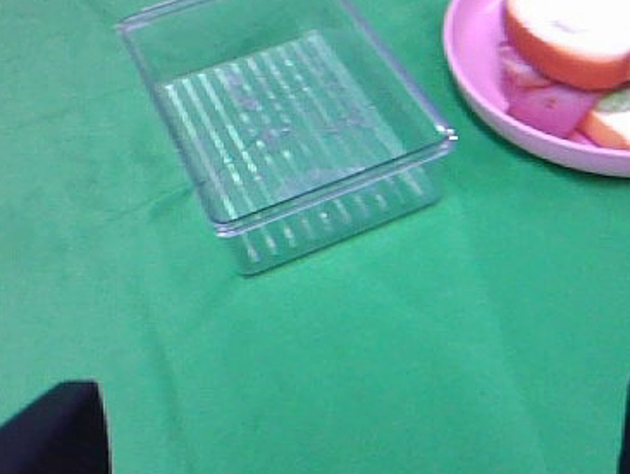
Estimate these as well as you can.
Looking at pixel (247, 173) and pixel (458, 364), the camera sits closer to pixel (458, 364).
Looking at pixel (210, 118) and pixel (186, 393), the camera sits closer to pixel (186, 393).
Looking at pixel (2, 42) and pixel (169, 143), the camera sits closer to pixel (169, 143).
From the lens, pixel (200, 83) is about 548 millimetres away.
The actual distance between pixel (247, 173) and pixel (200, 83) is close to 90 millimetres.
